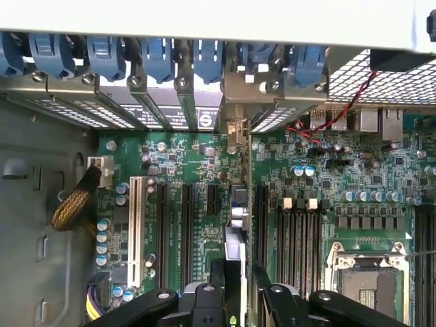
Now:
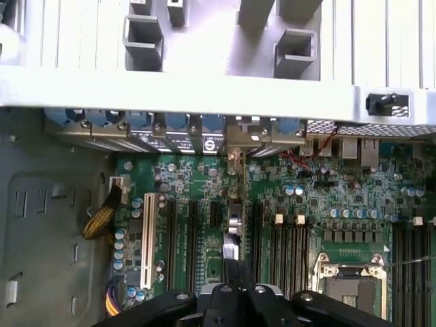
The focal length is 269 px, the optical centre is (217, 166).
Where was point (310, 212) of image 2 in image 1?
[322, 195]
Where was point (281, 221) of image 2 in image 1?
[289, 206]
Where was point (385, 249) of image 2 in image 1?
[407, 237]
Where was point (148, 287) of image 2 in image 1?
[137, 285]
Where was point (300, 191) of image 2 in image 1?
[311, 172]
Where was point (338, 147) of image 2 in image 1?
[355, 119]
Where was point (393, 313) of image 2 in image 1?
[416, 309]
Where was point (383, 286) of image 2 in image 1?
[405, 278]
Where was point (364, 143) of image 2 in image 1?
[385, 113]
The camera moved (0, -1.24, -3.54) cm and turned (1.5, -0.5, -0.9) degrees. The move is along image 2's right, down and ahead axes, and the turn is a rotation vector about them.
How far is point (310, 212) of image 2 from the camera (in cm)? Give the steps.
Match in image 1: (322, 195)
Lens distortion: small
Without the rotation = (322, 195) rotated by (-1.5, 0.5, 0.9) degrees = (325, 204)
Parallax in x = 325 - 310 = 15 px
Pixels from centre = 325 - 217 = 108 px
Depth = (focal length · move right - pixels from centre · move ahead) / parallax = (269 · 0 - 108 · (-3.54)) / 15 = (0 - (-382.32)) / 15 = 382.32 / 15 = 25.5 cm
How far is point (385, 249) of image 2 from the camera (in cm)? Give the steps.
Match in image 1: (407, 237)
Lens distortion: small
Without the rotation = (407, 237) rotated by (-1.5, 0.5, 0.9) degrees = (411, 248)
Parallax in x = 411 - 385 = 26 px
Pixels from centre = 411 - 217 = 194 px
Depth = (focal length · move right - pixels from centre · move ahead) / parallax = (269 · 0 - 194 · (-3.54)) / 26 = (0 - (-686.76)) / 26 = 686.76 / 26 = 26.4 cm
